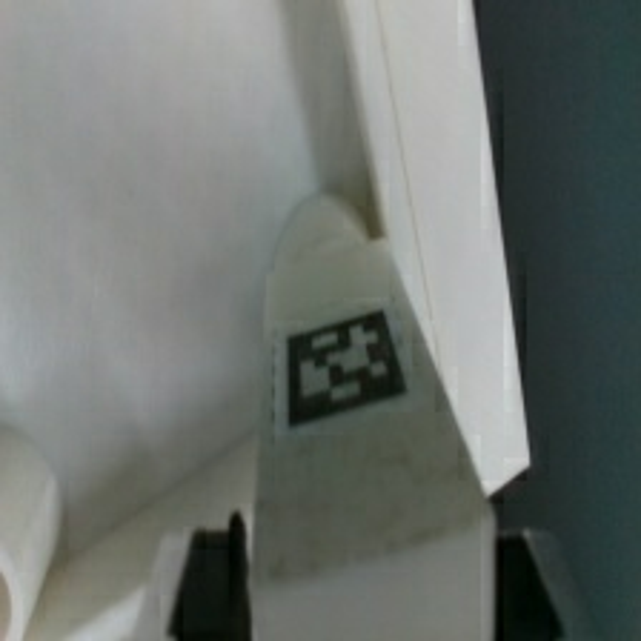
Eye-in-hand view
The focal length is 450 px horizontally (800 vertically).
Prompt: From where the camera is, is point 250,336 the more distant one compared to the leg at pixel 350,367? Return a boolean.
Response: true

